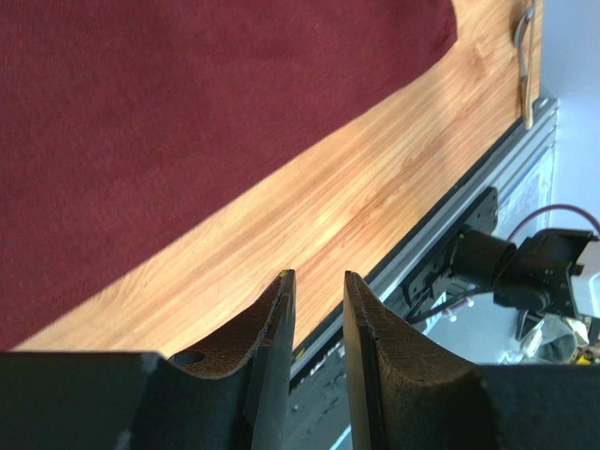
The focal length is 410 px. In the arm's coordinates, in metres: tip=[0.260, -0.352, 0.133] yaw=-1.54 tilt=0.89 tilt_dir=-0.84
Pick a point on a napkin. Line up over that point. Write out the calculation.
Napkin: pixel (104, 112)
Spot straight below the gripper: (173, 207)
Error right in the image ≈ -0.030 m
Error up in the image ≈ 0.054 m
Image right, in the arm's axes = (cos(yaw), sin(yaw)) = (cos(-1.54), sin(-1.54)) = (0.031, -1.000)
Image up, in the arm's axes = (-sin(yaw), cos(yaw)) = (1.000, 0.031)
Move = error right × image right + error up × image up = -0.030 × (0.031, -1.000) + 0.054 × (1.000, 0.031) = (0.053, 0.032) m
New position = tip + move = (0.260, -0.352) + (0.053, 0.032) = (0.313, -0.320) m
Distance to move = √(0.053² + 0.032²) = 0.062 m
Lined up before moving (within 0.02 m)? 0.062 ≥ 0.02, so no
